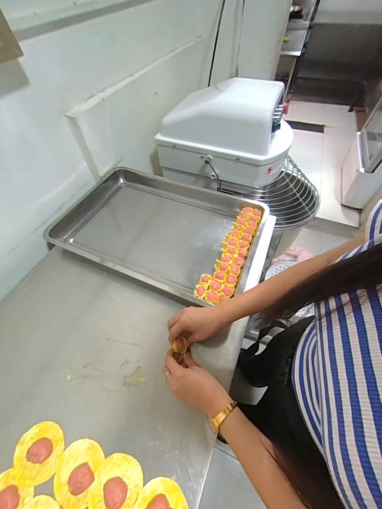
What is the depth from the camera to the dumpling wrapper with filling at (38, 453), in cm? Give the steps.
Edges: (50, 421), (22, 486)
Physical size across the view ~ 12.6 cm
Size in the image = sqrt((50 - 22)**2 + (486 - 421)**2) = 71 px
Focal length ~ 210 px
Distance = focal length * physical size / size in the image = 210 * 12.6 / 71 = 37.3 cm
